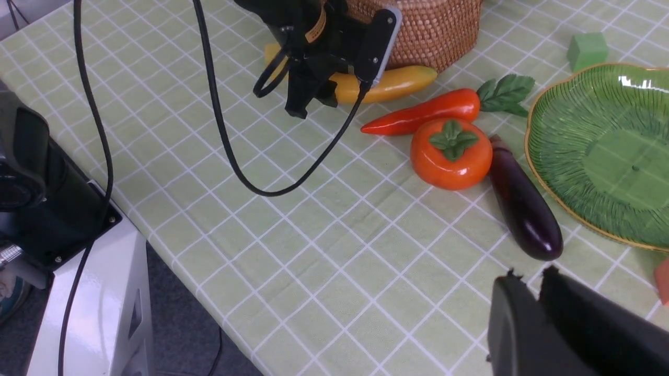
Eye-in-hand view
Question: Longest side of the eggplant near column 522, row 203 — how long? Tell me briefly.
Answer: 137 millimeters.

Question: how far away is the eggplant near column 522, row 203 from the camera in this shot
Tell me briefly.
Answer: I'd estimate 479 millimeters.

